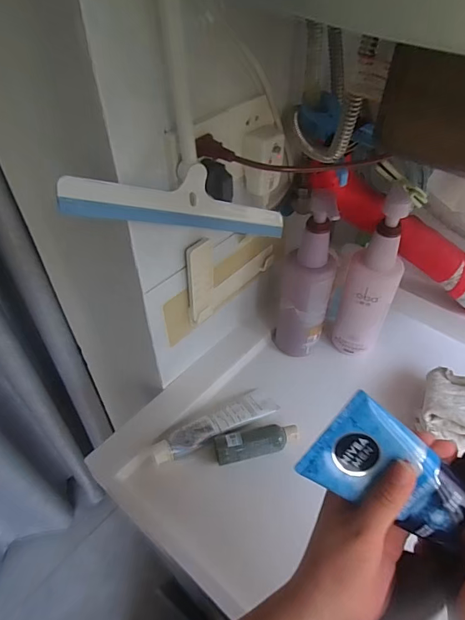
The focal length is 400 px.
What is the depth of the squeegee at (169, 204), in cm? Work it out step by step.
Endpoints: (56, 189), (281, 214)
Physical span: about 23.2 cm
Span in the image = sqrt((281 - 56)^2 + (214 - 189)^2) = 226 px
Distance = focal length * physical span / span in the image = 400 * 23.2 / 226 = 41.1 cm
